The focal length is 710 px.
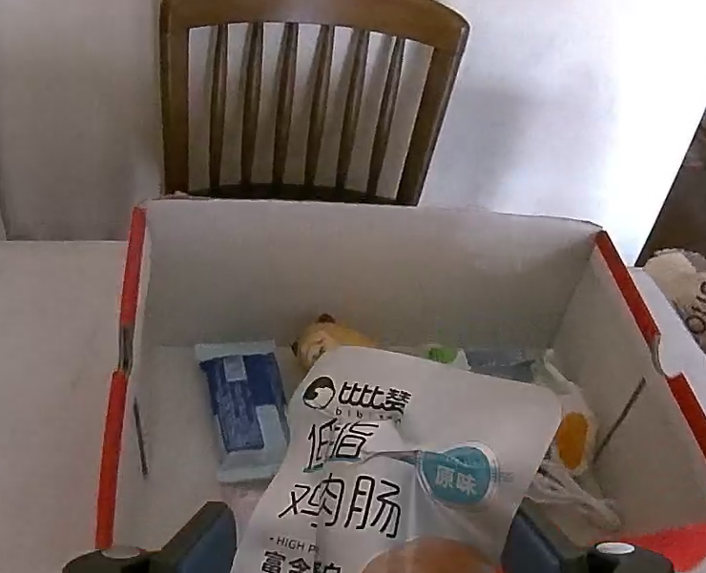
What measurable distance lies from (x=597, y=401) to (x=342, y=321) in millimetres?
166

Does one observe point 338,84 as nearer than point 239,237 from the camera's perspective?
No

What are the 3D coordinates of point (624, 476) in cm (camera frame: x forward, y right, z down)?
(37.9, 15.6, 10.7)

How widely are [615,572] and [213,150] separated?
109.1 centimetres

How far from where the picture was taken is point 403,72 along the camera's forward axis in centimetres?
109.0

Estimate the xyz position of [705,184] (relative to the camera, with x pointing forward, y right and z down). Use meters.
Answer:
(2.476, 1.336, -0.410)

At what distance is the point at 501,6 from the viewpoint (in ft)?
3.538

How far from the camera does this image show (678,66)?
1186mm

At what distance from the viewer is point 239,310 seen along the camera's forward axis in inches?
16.89

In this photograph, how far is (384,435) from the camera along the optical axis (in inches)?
5.94

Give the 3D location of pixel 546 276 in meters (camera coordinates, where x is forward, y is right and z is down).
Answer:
(0.442, 0.122, -0.007)

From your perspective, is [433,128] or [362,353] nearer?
[362,353]

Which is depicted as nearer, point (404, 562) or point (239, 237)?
point (404, 562)

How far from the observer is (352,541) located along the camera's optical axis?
0.452 ft

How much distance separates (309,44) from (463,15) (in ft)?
0.818

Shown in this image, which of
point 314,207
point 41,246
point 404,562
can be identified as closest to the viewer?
point 404,562

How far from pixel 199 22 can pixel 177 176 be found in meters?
0.262

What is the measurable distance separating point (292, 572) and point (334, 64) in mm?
1041

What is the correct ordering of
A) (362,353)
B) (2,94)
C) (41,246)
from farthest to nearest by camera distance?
1. (2,94)
2. (41,246)
3. (362,353)

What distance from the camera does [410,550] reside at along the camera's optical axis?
134mm

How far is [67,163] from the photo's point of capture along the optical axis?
1141 millimetres

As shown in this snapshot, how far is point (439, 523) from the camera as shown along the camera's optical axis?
0.447 feet

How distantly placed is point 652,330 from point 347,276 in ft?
0.583
